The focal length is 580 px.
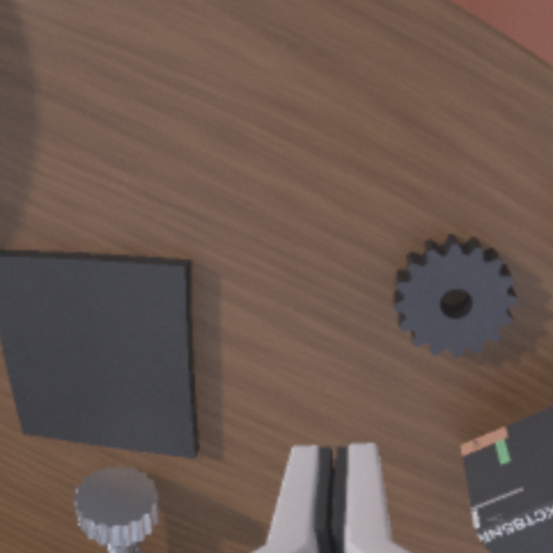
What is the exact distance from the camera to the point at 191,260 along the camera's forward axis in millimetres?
210

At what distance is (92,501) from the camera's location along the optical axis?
0.758 ft

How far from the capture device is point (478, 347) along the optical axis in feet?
0.627

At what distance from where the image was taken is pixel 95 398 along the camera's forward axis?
23.2 centimetres

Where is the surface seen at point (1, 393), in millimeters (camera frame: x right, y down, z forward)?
(-132, 48, 249)

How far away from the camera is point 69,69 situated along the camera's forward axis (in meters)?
0.190

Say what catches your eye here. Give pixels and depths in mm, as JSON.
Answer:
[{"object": "tile", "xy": [99, 347], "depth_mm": 222}, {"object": "gear", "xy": [462, 315], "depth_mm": 189}, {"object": "bolt", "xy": [118, 519], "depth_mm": 223}]

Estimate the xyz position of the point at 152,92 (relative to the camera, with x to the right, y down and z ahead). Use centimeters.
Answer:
(-4.3, -6.3, 18.9)

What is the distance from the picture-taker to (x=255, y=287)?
21.0 centimetres

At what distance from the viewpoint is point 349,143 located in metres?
0.185

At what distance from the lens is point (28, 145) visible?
202 millimetres
